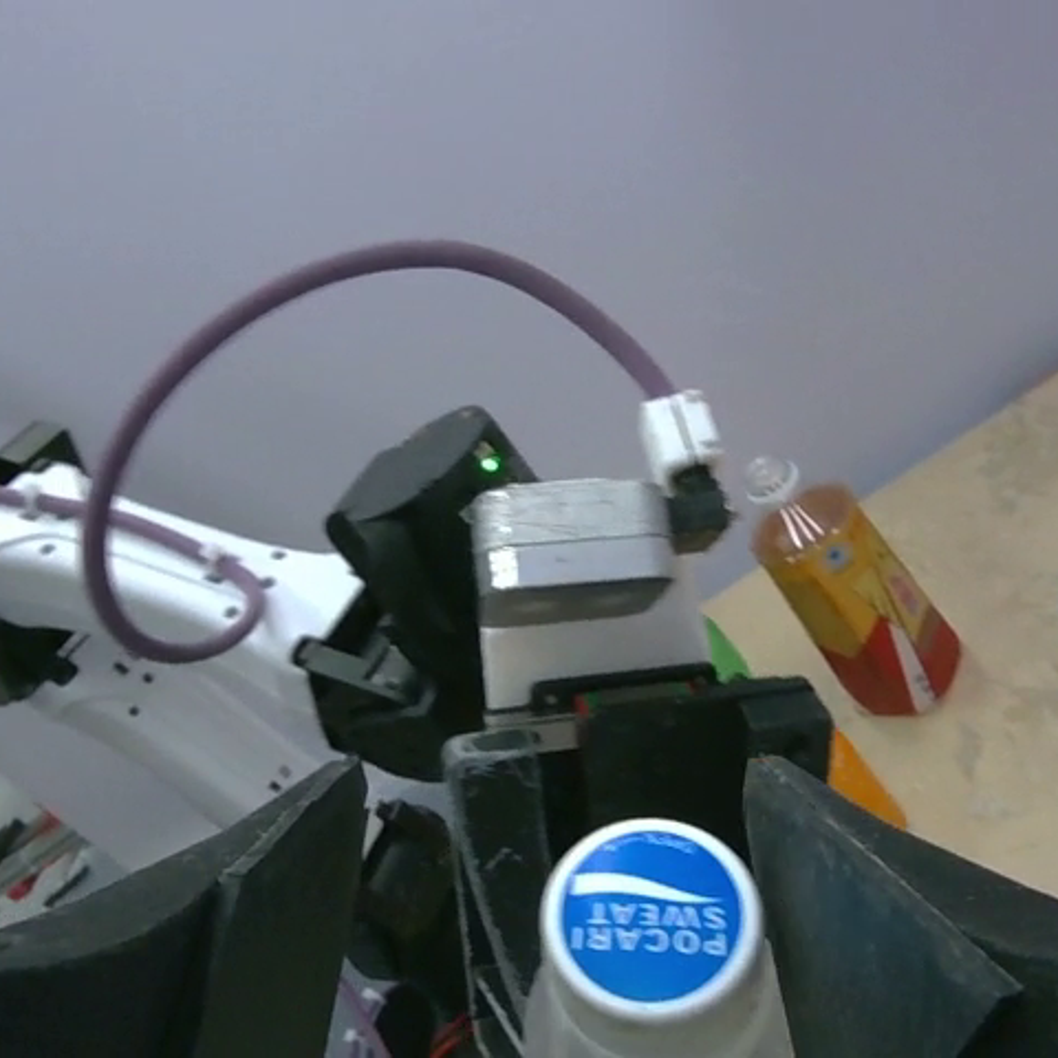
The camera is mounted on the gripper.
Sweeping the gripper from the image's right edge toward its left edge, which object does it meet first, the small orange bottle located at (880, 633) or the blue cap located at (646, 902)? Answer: The small orange bottle
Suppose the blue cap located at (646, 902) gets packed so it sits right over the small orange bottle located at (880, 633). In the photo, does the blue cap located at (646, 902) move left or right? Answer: Right
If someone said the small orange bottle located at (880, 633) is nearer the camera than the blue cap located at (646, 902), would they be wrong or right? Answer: Wrong
